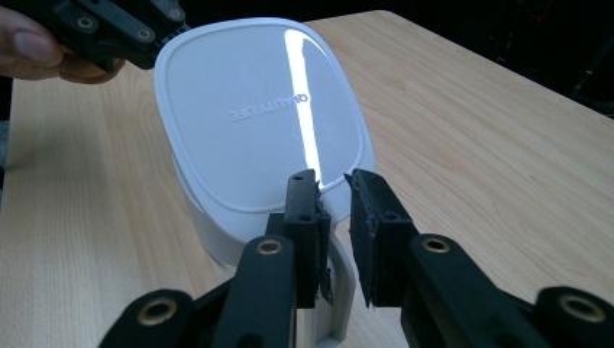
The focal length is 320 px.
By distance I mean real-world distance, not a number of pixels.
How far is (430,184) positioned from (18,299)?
315 millimetres

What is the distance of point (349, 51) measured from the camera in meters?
0.470

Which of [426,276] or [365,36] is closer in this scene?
[426,276]

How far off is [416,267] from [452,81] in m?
0.419

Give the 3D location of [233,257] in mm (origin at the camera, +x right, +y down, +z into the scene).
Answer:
(-26, 30, 113)

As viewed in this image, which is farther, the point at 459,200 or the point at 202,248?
the point at 459,200

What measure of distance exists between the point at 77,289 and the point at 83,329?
0.030 m

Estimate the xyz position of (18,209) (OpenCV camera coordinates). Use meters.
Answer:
(-0.227, 0.027, 0.247)

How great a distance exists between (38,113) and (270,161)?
0.359m

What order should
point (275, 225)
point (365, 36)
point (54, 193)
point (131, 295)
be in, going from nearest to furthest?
point (275, 225), point (131, 295), point (54, 193), point (365, 36)

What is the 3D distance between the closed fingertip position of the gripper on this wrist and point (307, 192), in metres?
0.025

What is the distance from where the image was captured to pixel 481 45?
1.640m

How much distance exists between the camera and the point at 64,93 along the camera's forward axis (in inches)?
14.13

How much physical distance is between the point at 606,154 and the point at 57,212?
517 millimetres

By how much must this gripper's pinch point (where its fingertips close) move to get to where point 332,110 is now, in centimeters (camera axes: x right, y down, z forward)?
(0.1, -3.2, 0.3)

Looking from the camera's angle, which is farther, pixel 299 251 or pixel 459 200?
pixel 459 200

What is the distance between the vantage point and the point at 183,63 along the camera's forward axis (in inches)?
4.25

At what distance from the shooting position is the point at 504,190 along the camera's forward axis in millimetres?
282

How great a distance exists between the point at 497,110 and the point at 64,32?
0.413m

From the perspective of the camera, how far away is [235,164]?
10.0 cm

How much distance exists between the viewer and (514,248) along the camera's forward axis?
0.239 m

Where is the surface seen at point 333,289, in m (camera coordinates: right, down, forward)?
(0.010, 0.040, 0.109)

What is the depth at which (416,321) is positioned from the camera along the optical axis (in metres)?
0.071

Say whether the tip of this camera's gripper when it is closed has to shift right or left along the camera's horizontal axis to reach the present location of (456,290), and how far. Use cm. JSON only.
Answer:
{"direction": "right", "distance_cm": 1.8}

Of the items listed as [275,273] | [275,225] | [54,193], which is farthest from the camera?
[54,193]

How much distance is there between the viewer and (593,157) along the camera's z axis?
1.053 ft

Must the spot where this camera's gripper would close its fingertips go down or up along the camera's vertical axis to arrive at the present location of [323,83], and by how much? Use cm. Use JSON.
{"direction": "up", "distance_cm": 4.2}
